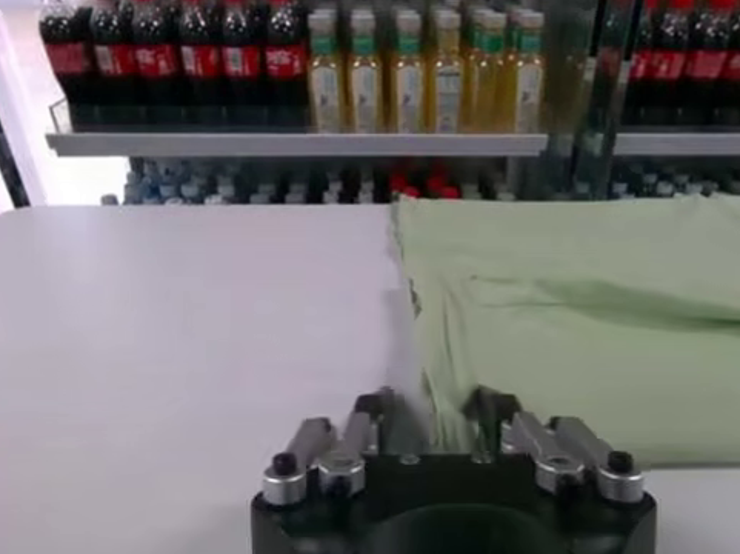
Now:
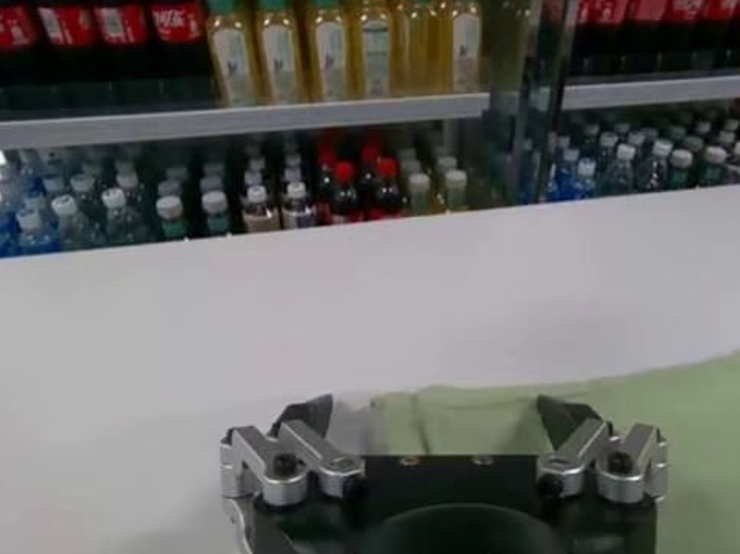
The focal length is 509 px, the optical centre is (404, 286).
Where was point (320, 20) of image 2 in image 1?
[402, 64]
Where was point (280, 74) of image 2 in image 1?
[363, 108]
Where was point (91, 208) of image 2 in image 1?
hidden
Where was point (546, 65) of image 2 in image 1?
[602, 113]
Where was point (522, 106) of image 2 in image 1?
[576, 149]
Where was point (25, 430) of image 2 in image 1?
[156, 300]
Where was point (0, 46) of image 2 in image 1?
[149, 75]
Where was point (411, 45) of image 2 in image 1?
[479, 89]
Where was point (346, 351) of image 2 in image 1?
[382, 281]
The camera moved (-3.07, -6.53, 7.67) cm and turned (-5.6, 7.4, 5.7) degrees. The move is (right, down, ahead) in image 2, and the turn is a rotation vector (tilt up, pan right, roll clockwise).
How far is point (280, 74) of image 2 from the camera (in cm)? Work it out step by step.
In image 1: (363, 108)
Lens distortion: small
Corrected for the turn = (363, 108) rotated by (5.6, -7.4, -5.7) degrees = (271, 54)
Shift in y = 54 − 74 = -20 px
Pixels from centre = 54 − 286 = -232 px
Depth = (focal length × move down − pixels from centre × move ahead) / shift = (509 × (-6.53) − (-232) × 7.67) / (-20) = (-3323.77 − (-1779.44)) / (-20) = -1544.33 / (-20) = 77.2 cm
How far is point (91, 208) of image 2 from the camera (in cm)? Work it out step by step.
In image 1: hidden, so can't triangulate
Depth ≈ 83.2 cm
